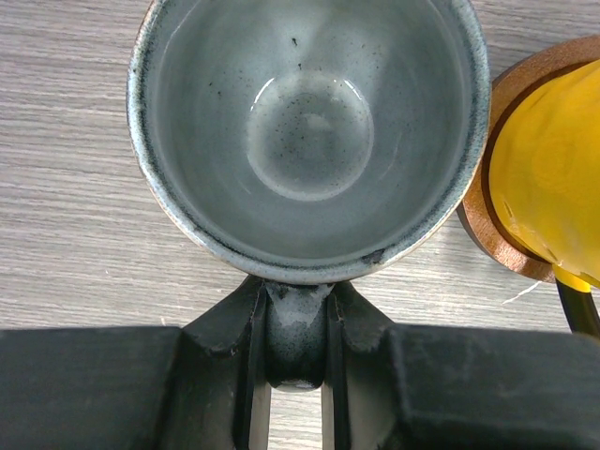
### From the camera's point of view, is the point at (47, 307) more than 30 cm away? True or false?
false

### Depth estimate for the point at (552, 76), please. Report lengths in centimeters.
about 15.2 cm

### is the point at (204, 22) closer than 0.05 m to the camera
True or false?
false

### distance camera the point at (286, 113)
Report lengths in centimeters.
about 13.8 cm

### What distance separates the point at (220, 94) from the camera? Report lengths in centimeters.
about 12.0 cm

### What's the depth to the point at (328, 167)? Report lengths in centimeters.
about 14.1 cm

